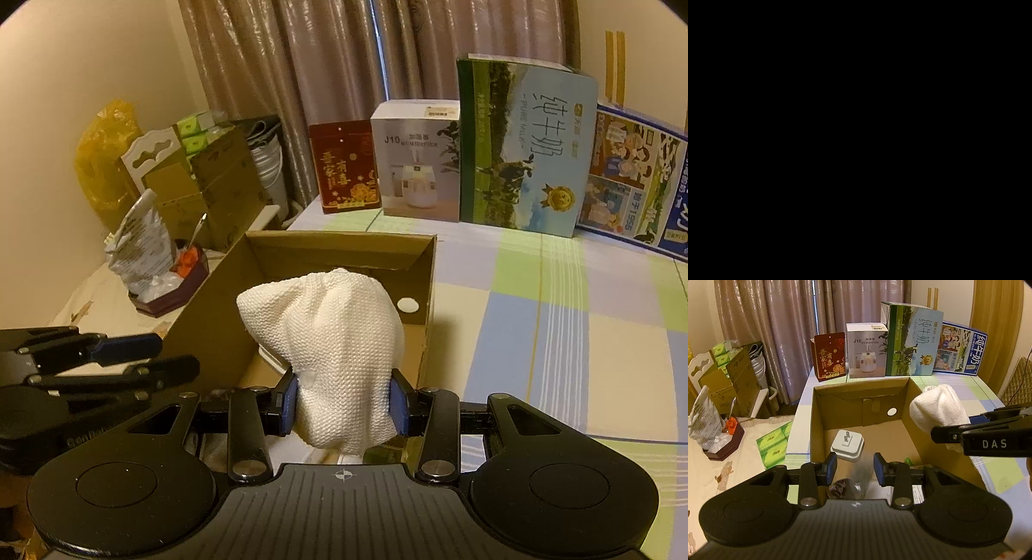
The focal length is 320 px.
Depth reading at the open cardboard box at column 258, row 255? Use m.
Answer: 0.367 meters
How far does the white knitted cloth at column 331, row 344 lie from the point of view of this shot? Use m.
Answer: 0.118 meters
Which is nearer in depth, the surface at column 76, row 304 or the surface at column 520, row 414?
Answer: the surface at column 520, row 414
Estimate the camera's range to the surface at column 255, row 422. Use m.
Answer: 0.077 meters
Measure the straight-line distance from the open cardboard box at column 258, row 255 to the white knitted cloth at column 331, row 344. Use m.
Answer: 0.275 meters
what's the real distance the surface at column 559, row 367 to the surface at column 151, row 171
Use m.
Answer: 1.313 meters
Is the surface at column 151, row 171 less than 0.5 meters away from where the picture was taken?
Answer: no
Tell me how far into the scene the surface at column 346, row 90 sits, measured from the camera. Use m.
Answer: 1.266 meters
